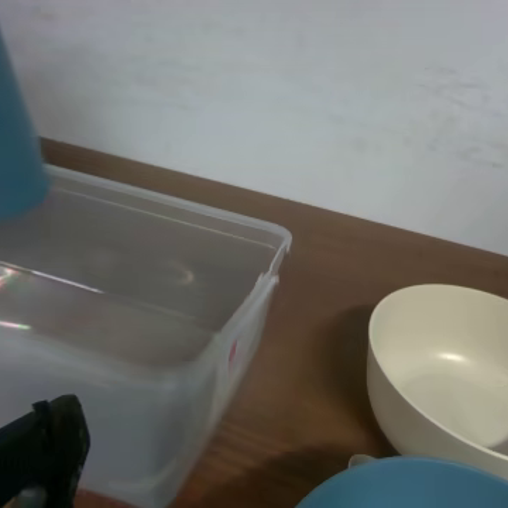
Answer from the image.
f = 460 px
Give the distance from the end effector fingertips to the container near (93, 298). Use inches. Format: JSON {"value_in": 13.4}
